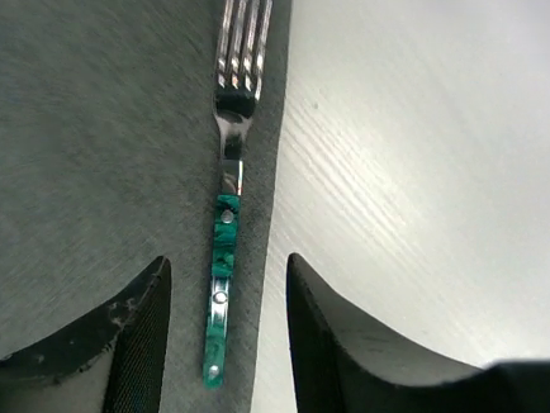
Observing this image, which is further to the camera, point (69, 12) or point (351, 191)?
point (351, 191)

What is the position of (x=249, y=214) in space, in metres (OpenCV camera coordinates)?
(-0.015, 0.004, 0.275)

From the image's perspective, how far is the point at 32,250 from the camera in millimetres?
256

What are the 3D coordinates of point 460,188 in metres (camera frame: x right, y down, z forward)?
(0.108, -0.011, 0.300)

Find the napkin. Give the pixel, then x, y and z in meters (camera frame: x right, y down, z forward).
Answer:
(8,119), at (-0.135, -0.044, 0.240)

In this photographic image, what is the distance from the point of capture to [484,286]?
318 millimetres

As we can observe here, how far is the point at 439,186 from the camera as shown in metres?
0.297

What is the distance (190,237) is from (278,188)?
0.055 meters

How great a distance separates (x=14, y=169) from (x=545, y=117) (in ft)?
0.980

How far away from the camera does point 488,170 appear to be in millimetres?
301

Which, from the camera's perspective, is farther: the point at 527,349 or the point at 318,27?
the point at 527,349

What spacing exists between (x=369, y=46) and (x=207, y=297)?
0.539ft

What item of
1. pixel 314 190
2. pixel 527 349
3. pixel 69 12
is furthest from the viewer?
pixel 527 349

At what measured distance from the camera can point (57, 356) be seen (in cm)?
7.3

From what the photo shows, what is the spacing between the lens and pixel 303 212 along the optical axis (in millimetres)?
283

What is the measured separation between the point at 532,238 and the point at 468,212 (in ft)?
0.158

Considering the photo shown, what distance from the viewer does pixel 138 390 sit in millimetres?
92

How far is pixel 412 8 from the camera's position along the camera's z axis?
0.271 meters

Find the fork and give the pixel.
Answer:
(230,208)
